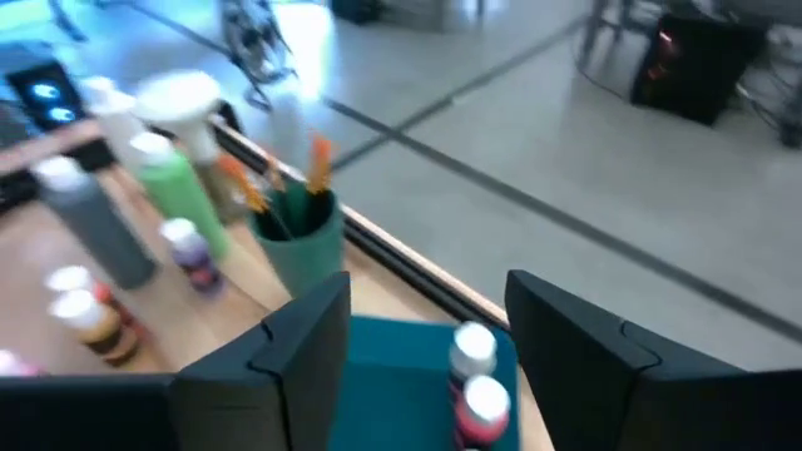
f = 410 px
Q: What lateral correction lines the TCP up with the grey bottle at (73, 194), in meters?
A: 0.316 metres to the left
Q: Approach-axis distance from fingertips to the purple bottle at (179, 232), please. (in meters)
A: 0.268 metres
Q: By how much should the gripper move forward to bring its tips level with the teal tray at (394, 406), in meters?
A: 0.189 metres
Q: How close are the fingertips to the taller green bottle at (168, 179), distance-wise, in meters?
A: 0.381 metres
Q: Which side of the fingers is the teal tray at (394, 406) on, and how far over, in meters?
A: 0.015 metres to the left
Q: how far do I still have to push forward to be even with the grey bottle at (73, 194)
(in meters)
A: 0.266 metres
